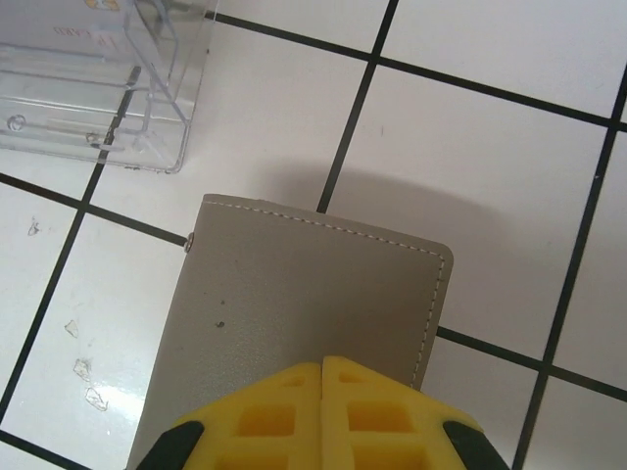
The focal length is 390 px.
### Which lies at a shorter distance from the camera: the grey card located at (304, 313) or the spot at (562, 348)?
the grey card located at (304, 313)

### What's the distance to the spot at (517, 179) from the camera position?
153 mm

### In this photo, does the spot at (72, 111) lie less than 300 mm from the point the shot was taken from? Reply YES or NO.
YES

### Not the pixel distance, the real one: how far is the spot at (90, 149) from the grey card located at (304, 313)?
129 mm

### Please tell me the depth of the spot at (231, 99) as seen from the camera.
167 mm

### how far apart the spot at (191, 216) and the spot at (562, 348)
155 mm

